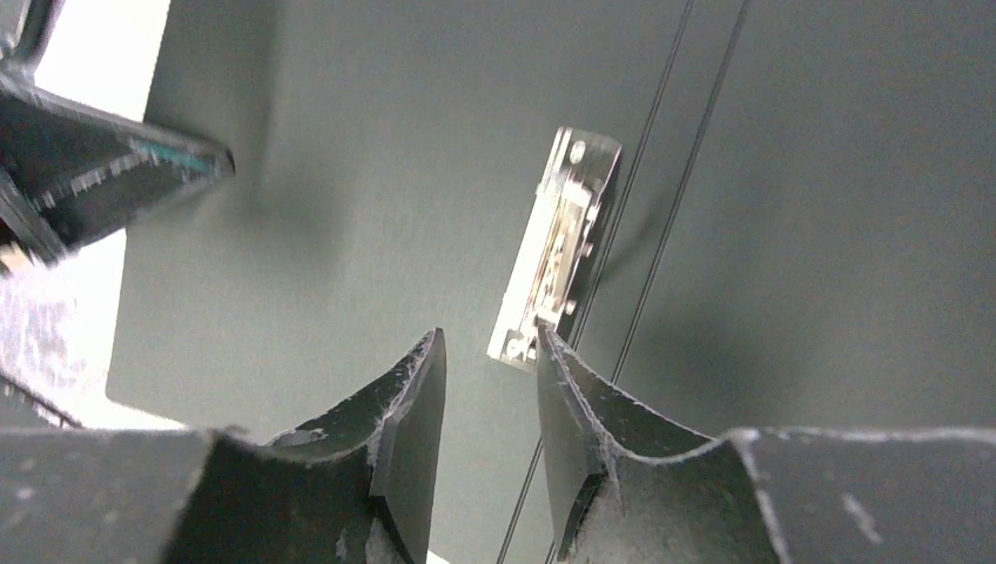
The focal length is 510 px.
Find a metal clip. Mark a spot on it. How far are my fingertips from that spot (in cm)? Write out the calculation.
Where the fingertips would meet: pixel (489, 341), depth ≈ 15.0 cm
Metal clip: pixel (554, 247), depth ≈ 21.7 cm
Ahead = object depth - fingertip depth = 21.7 - 15.0 = 6.7 cm
Right of the fingertips ≈ 2.7 cm
Down from the fingertips ≈ -3.2 cm
Straight-line distance = sqrt(ahead^2 + right^2 + down^2) = sqrt(6.7^2 + 2.7^2 + (-3.2)^2) = 7.9 cm
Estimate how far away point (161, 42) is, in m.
0.30
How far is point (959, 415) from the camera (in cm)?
16.9
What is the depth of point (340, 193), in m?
0.26
